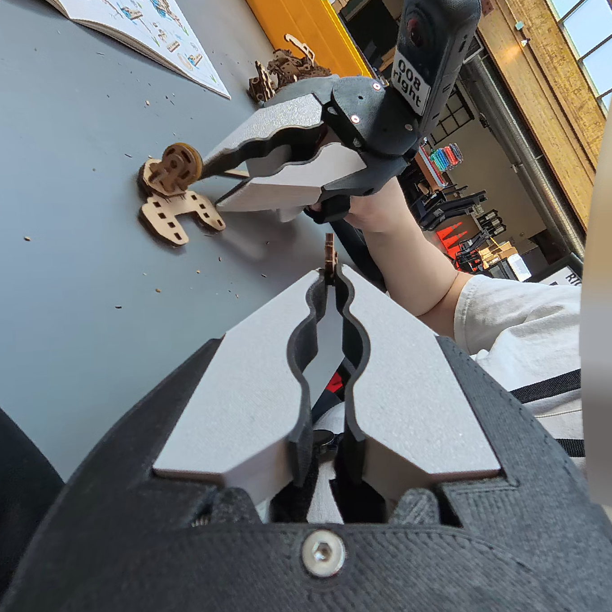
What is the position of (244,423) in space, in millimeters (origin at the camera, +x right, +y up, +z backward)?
(-12, -24, -75)

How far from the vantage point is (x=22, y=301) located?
0.423 feet

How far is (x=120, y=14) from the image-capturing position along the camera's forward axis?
0.818ft

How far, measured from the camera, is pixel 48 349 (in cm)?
12.8

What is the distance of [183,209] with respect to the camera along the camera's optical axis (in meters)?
0.210

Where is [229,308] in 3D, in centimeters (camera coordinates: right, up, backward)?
(-4.2, -0.1, -20.9)

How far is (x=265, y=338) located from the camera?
0.097m

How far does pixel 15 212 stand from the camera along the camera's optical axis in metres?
0.141

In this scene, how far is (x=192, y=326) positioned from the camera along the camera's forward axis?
181 mm

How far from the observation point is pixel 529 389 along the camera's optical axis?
0.285m

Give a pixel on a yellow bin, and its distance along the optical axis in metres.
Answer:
(290, 2), 0.567 metres

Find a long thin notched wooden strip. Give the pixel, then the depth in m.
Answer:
(329,253), 0.139 m

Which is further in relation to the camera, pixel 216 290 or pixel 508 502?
pixel 216 290

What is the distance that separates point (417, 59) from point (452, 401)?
23.4 cm

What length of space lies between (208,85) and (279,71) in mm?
182

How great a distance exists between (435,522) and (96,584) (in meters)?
0.048

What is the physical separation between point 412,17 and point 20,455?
0.271 metres

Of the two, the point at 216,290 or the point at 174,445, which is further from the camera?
the point at 216,290
